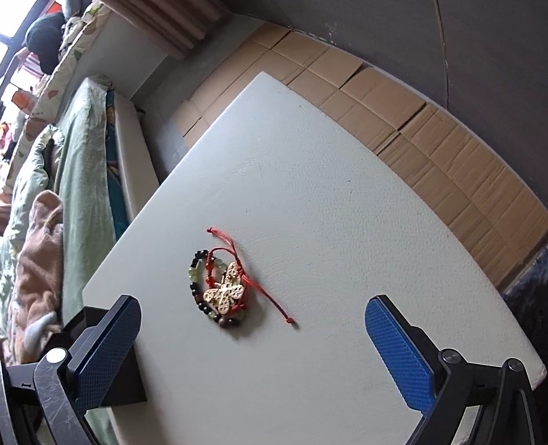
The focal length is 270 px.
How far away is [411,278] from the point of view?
0.473 feet

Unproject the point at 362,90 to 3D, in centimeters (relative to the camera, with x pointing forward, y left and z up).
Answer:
(70.3, -26.6, 38.4)

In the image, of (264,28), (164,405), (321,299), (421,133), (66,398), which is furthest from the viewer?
(264,28)

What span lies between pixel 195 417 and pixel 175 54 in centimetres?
160.5

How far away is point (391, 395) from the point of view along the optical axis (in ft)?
0.421

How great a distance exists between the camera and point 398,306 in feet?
0.473

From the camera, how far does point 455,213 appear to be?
1.647ft

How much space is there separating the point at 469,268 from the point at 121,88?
1806mm

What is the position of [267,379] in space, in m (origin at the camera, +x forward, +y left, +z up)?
(0.176, 0.002, -0.114)

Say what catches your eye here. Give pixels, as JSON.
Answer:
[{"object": "bead bracelet", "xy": [194, 270]}, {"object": "butterfly bracelet", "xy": [224, 292]}]

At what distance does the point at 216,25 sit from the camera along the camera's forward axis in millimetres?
1284

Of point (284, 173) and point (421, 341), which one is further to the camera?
point (284, 173)

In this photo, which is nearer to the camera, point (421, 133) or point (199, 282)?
point (199, 282)

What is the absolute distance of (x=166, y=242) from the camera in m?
0.276

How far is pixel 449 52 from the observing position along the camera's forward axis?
376 millimetres

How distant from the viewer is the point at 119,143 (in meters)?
0.880

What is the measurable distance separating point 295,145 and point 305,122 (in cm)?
2.2

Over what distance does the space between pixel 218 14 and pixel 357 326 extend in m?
1.676
